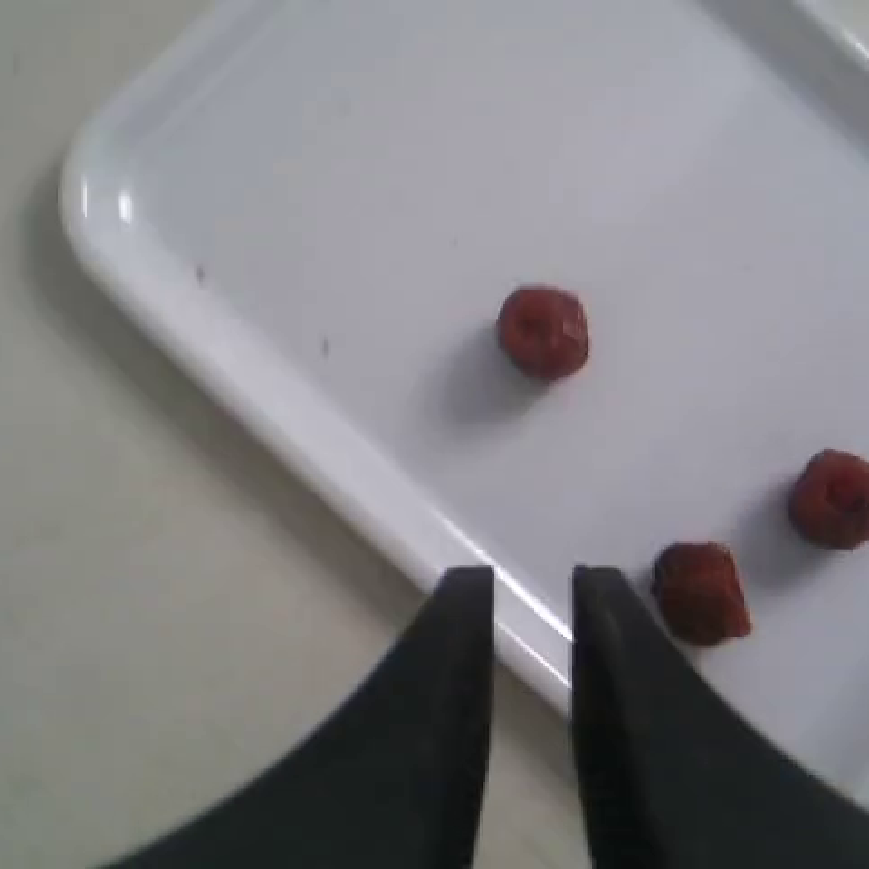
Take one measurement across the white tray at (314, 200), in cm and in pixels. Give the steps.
True size ≈ 20.1 cm
Edge pixels: (399, 562), (843, 35)
Apparent size = √((843 - 399)² + (562 - 35)²) = 689 px
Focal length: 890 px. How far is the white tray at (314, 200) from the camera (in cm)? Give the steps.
Depth = focal length × true size / apparent size = 890 × 20.1 / 689 = 26.0 cm
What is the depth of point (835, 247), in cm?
26.1
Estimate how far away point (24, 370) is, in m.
0.241
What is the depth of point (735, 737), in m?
0.077
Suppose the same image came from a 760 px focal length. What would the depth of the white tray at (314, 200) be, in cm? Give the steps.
Depth = focal length × true size / apparent size = 760 × 20.1 / 689 = 22.2 cm
